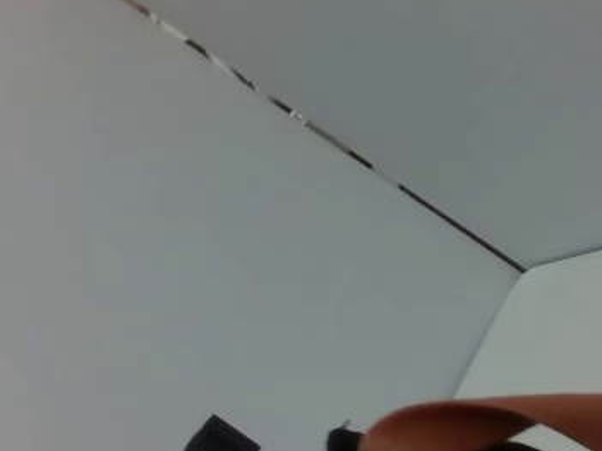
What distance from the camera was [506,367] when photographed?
813 millimetres

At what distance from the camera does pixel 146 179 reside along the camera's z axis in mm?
845

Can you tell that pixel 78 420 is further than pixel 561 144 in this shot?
Yes

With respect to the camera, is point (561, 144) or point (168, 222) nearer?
point (561, 144)

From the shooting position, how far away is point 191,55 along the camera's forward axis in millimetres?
871

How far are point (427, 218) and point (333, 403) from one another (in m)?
0.184

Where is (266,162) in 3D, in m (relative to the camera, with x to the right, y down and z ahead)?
(-0.029, -0.053, 0.877)

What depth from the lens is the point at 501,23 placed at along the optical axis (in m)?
0.635

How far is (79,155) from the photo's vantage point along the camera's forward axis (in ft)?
2.728

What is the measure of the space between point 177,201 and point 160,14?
15.7 centimetres

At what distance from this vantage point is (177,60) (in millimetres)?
867

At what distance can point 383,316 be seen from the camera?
0.886 meters

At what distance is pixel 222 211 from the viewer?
860mm

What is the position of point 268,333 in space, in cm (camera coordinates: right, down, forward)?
(-2.7, 8.9, 85.6)

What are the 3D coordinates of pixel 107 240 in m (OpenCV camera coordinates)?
(-0.152, 0.012, 0.828)

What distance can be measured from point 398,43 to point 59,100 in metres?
0.282

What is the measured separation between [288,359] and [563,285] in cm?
23.2

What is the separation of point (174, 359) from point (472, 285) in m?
0.271

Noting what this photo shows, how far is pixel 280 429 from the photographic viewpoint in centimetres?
84.7

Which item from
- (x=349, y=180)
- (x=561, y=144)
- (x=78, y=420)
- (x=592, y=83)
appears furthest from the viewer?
(x=349, y=180)

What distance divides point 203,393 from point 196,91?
0.247 m

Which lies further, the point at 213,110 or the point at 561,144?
the point at 213,110

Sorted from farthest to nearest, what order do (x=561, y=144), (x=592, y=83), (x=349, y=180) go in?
(x=349, y=180), (x=561, y=144), (x=592, y=83)
